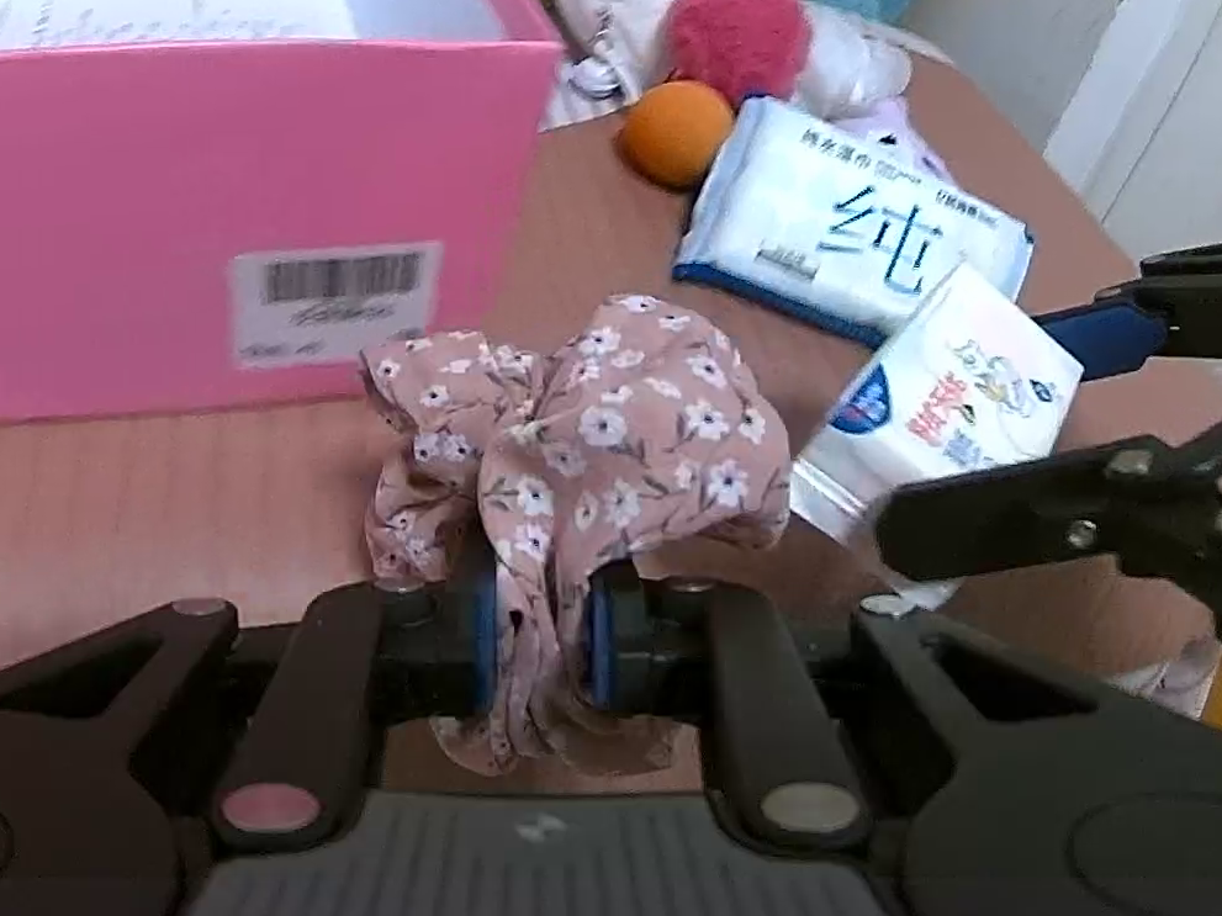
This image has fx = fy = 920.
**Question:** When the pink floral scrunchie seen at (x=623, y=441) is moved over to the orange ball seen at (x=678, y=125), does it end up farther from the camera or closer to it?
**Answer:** farther

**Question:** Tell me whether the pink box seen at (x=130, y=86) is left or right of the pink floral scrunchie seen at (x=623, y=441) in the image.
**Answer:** left

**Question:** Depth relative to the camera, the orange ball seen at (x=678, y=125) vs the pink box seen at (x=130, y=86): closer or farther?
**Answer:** farther

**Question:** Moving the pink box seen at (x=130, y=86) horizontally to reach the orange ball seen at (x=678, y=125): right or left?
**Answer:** right

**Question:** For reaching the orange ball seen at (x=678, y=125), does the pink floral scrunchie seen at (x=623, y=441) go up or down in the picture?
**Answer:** up

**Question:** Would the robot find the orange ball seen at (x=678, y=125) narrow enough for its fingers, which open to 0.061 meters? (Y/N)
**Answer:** Y

